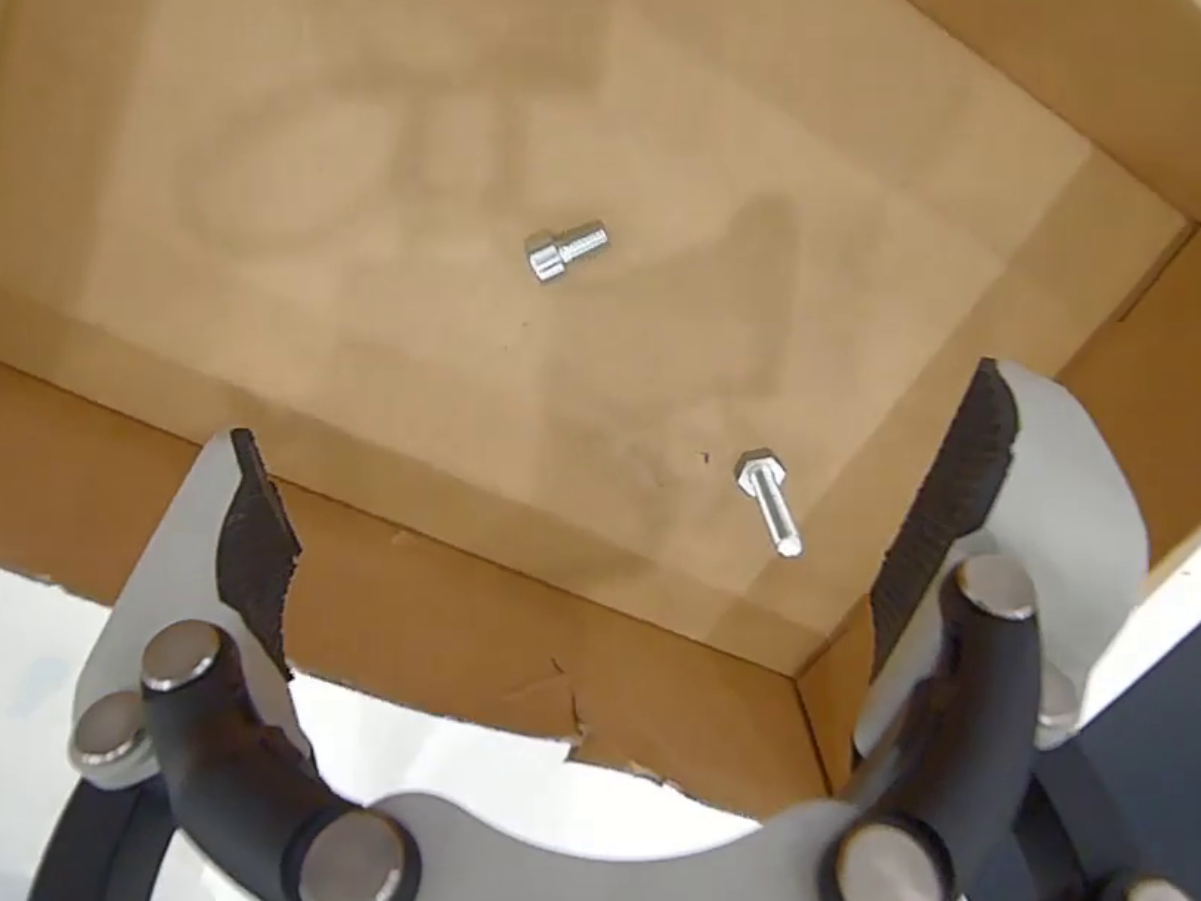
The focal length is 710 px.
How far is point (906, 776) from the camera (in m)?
0.066
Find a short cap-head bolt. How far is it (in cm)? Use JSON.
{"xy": [566, 247], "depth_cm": 19.2}
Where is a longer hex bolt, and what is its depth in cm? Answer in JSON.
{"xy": [768, 499], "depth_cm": 21.4}
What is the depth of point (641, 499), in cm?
23.6
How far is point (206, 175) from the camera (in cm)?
18.3
